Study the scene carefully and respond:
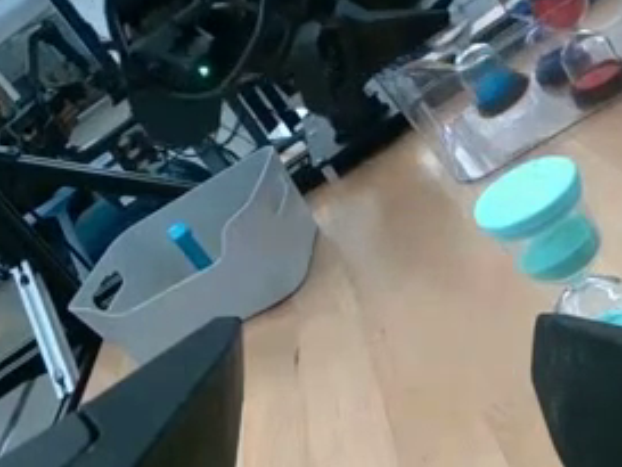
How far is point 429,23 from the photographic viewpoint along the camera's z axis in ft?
1.706

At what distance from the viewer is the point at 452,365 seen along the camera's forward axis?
394 millimetres

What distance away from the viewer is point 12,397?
31.52 inches

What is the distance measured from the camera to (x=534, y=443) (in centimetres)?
31.7

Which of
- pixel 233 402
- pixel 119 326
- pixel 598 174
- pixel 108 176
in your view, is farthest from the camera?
pixel 108 176

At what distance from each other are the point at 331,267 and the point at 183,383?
1.655 ft

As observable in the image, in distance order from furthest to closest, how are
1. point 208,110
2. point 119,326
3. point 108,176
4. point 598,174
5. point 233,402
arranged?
1. point 108,176
2. point 119,326
3. point 208,110
4. point 598,174
5. point 233,402

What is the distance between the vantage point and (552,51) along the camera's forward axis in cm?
50.0

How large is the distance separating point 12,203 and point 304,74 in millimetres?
361

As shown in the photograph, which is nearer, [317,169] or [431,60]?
[431,60]

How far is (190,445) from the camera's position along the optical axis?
0.079 m

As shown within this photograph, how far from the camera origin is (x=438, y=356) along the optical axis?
40.7 centimetres

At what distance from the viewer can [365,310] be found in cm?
49.5

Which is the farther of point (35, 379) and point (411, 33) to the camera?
point (35, 379)

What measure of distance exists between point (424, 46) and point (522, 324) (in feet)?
0.792

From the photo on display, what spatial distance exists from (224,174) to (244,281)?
0.134 metres

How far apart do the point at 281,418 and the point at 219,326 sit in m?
0.365

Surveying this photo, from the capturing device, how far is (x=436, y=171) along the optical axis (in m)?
0.610

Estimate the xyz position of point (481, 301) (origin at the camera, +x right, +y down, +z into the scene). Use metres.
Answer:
(0.098, 0.039, 0.425)

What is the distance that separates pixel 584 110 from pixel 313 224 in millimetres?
240

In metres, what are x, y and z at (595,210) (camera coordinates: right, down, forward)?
(0.165, -0.013, 0.426)

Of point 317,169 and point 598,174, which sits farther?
point 317,169

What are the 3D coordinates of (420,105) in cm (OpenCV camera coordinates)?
(7.9, -9.2, 53.5)
